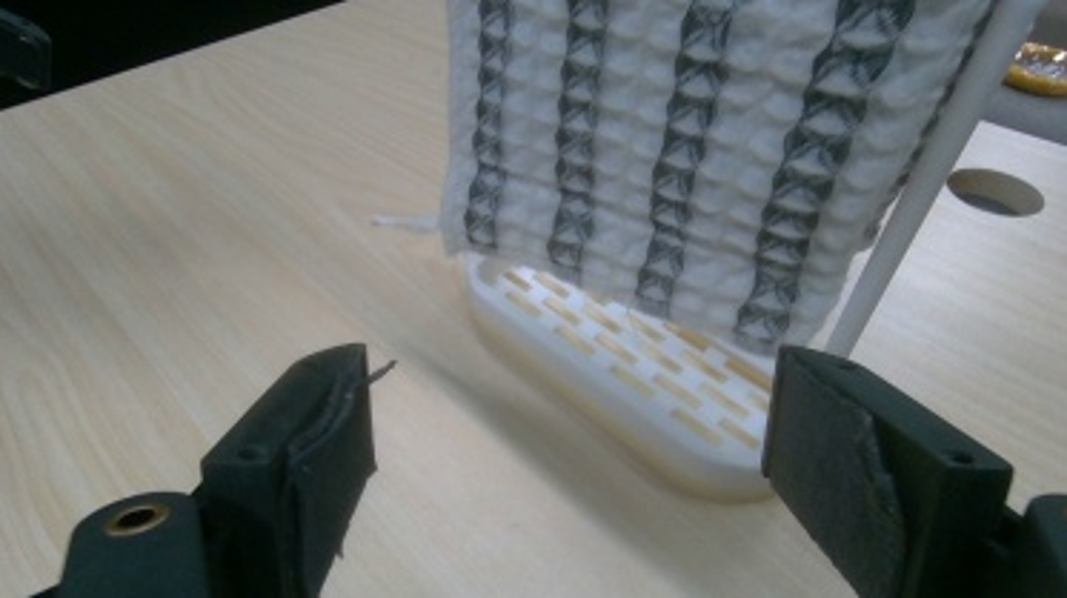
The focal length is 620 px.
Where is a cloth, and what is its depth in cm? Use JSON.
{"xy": [687, 133], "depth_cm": 16.4}
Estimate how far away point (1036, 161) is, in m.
0.371
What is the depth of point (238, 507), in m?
0.066
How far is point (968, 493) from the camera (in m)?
0.065
